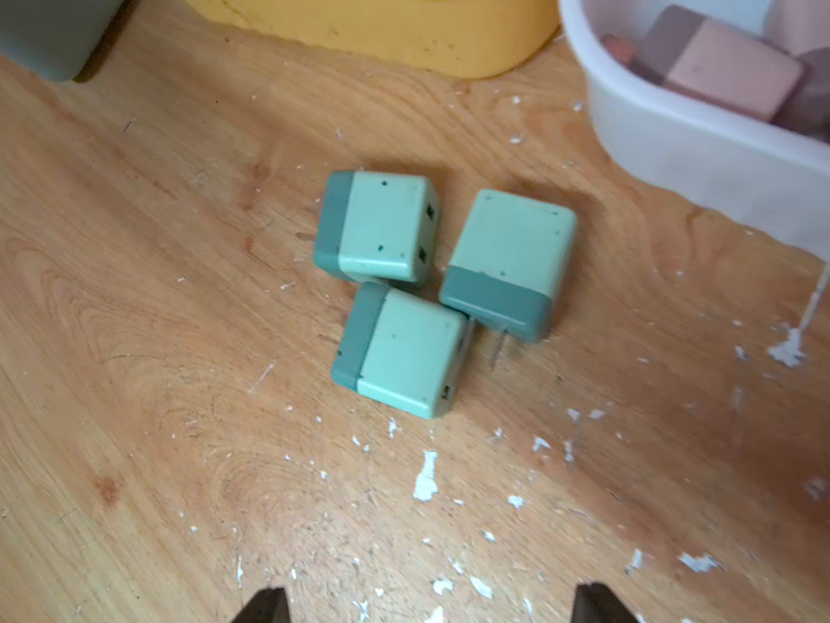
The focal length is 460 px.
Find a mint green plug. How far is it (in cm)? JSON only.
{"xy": [382, 209], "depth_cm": 18.9}
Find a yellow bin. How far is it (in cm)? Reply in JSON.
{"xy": [460, 16], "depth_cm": 16.7}
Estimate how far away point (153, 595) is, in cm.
22.7
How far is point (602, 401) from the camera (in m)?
0.179
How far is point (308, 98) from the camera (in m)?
0.242
